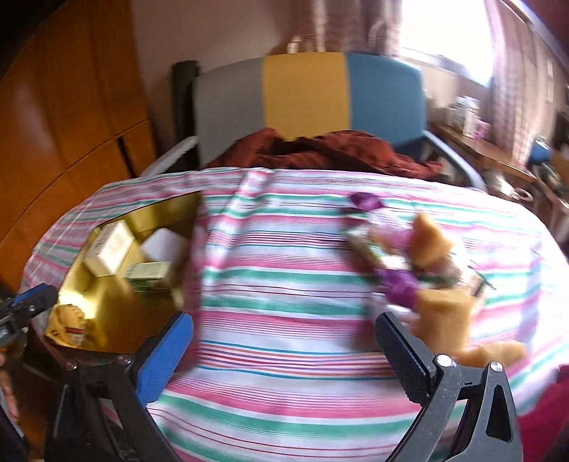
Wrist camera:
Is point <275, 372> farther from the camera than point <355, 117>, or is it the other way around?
Point <355, 117>.

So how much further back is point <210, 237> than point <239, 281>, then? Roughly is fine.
64 millimeters.

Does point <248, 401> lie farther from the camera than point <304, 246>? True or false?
False.

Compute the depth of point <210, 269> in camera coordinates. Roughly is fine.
296 millimeters.

